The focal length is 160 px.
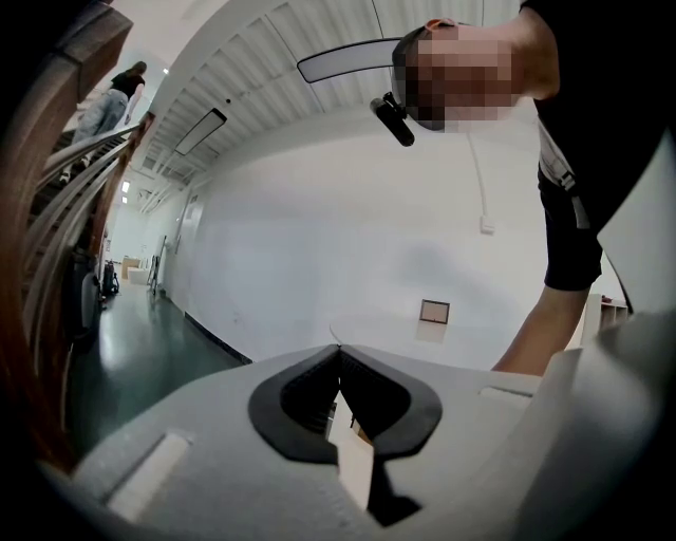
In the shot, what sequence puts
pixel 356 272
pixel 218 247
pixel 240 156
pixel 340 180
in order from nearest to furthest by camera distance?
pixel 356 272, pixel 340 180, pixel 218 247, pixel 240 156

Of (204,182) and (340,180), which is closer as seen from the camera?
(340,180)

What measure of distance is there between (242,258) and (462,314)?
5.905 ft

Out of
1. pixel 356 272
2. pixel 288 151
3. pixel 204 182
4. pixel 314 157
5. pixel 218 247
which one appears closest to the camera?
pixel 356 272

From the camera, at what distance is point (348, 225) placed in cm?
107.7

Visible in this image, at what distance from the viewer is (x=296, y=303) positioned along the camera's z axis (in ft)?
3.70

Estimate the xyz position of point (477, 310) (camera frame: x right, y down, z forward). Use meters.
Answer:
(0.804, 0.245, 0.728)

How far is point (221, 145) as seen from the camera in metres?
1.88

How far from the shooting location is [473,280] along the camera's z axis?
30.04 inches

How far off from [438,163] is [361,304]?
1146 mm

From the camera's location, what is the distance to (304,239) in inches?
46.56

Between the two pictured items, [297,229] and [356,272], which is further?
[297,229]

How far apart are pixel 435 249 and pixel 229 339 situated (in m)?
1.94

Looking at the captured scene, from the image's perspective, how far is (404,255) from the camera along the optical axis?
0.92 meters

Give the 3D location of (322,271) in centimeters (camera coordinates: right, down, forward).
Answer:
(-11.0, 2.2, 109.2)

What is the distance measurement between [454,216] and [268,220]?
1461 millimetres

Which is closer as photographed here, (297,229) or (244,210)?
(297,229)

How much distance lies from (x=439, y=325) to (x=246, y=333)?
4.941ft

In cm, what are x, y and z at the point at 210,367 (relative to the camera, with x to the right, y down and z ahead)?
(-113.9, 88.8, 105.1)

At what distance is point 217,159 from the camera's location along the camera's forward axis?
216.8 centimetres

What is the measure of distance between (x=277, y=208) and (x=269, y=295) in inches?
30.27

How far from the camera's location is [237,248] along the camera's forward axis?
1458 mm

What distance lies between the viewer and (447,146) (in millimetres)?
900
